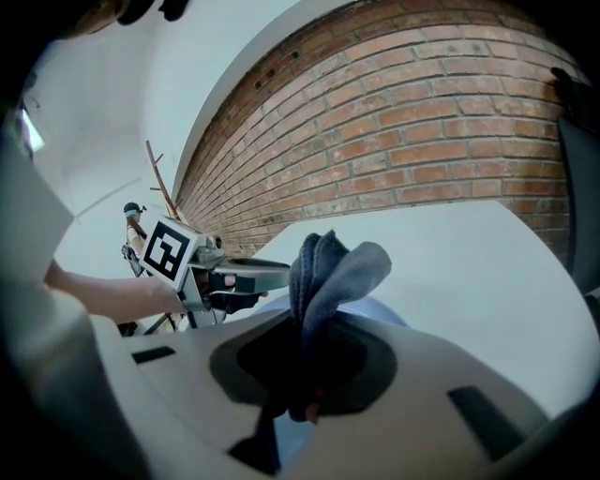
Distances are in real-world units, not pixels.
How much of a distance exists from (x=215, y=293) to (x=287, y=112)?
598 millimetres

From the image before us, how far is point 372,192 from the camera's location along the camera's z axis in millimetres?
436

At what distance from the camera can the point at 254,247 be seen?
1.071 meters

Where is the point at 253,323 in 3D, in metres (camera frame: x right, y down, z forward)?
(-0.031, 0.051, 0.076)

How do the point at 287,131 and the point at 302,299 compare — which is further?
the point at 287,131

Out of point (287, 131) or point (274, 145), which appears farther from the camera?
point (274, 145)

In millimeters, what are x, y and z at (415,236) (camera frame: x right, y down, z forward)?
(257, -7, 277)

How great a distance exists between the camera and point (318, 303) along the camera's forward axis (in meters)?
0.092

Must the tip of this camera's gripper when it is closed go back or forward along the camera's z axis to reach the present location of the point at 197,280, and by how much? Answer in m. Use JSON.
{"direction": "forward", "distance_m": 0.026}

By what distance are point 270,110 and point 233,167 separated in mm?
399

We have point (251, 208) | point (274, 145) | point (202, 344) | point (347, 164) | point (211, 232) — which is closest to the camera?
point (202, 344)

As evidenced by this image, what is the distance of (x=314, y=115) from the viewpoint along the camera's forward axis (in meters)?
0.384

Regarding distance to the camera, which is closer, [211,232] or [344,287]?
[344,287]

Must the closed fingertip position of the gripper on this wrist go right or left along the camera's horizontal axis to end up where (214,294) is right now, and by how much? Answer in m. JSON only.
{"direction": "left", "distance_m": 0.109}

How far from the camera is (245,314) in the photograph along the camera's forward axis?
267 millimetres

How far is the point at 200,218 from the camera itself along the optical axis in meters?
1.469

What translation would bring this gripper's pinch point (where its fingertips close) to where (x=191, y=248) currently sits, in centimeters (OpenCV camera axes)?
(-11.2, -4.3, 2.0)

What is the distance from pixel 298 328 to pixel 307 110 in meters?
0.581

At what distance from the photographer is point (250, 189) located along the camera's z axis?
2.428 ft

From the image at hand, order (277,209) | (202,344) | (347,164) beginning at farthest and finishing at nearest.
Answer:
(277,209), (347,164), (202,344)

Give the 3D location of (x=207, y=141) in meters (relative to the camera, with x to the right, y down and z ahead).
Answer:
(-0.625, -0.641, 0.706)

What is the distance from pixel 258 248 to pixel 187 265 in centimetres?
94.5

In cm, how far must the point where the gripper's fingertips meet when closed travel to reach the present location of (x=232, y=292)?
9.7

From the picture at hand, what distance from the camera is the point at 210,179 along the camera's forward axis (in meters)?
0.912

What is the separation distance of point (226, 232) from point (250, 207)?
22.25 inches

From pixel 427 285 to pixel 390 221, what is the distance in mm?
240

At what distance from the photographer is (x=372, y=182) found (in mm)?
419
